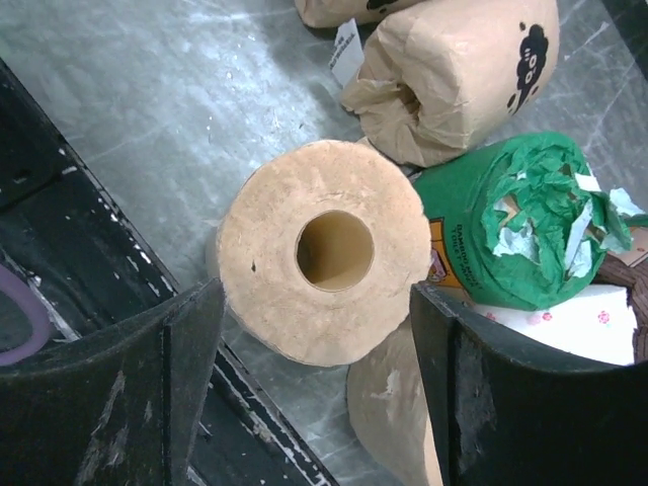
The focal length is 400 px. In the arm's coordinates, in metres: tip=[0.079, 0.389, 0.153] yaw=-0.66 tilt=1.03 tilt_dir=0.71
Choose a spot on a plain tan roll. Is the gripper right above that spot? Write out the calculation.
Plain tan roll: at (347, 275)
Going straight down, the gripper lands at: (296, 285)
Gap right in the image: about 0.031 m
Gap up in the image: about 0.005 m
Image right, in the arm's axes = (cos(yaw), sin(yaw)) = (cos(-0.66), sin(-0.66)) = (0.790, -0.613)
Image up, in the arm's axes = (-sin(yaw), cos(yaw)) = (0.613, 0.790)
Move = gap right * image right + gap up * image up = 0.031 * (0.790, -0.613) + 0.005 * (0.613, 0.790) = (0.028, -0.015) m
New position = tip + move = (0.079, 0.389) + (0.028, -0.015) = (0.107, 0.374) m
Length of the move = sqrt(0.028^2 + (-0.015)^2) = 0.032 m
Lined up (within 0.02 m)? 0.032 >= 0.02, so no
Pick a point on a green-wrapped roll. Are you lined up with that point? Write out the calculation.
Green-wrapped roll: at (524, 225)
Going straight down, the gripper lands at: (296, 285)
Gap right in the image: about 0.123 m
Gap up in the image: about 0.034 m
Image right, in the arm's axes = (cos(yaw), sin(yaw)) = (cos(-0.66), sin(-0.66)) = (0.790, -0.613)
Image up, in the arm's axes = (-sin(yaw), cos(yaw)) = (0.613, 0.790)
Move = gap right * image right + gap up * image up = 0.123 * (0.790, -0.613) + 0.034 * (0.613, 0.790) = (0.118, -0.049) m
New position = tip + move = (0.079, 0.389) + (0.118, -0.049) = (0.197, 0.340) m
Length of the move = sqrt(0.118^2 + (-0.049)^2) = 0.128 m
Lined up (within 0.02 m)? 0.128 >= 0.02, so no
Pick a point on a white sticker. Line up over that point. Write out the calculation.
White sticker: at (347, 60)
Going straight down, the gripper lands at: (296, 285)
Gap right in the image: about 0.052 m
Gap up in the image: about 0.162 m
Image right, in the arm's axes = (cos(yaw), sin(yaw)) = (cos(-0.66), sin(-0.66)) = (0.790, -0.613)
Image up, in the arm's axes = (-sin(yaw), cos(yaw)) = (0.613, 0.790)
Move = gap right * image right + gap up * image up = 0.052 * (0.790, -0.613) + 0.162 * (0.613, 0.790) = (0.140, 0.096) m
New position = tip + move = (0.079, 0.389) + (0.140, 0.096) = (0.219, 0.485) m
Length of the move = sqrt(0.140^2 + 0.096^2) = 0.170 m
Lined up to begin with (within 0.02 m)? 0.170 >= 0.02, so no
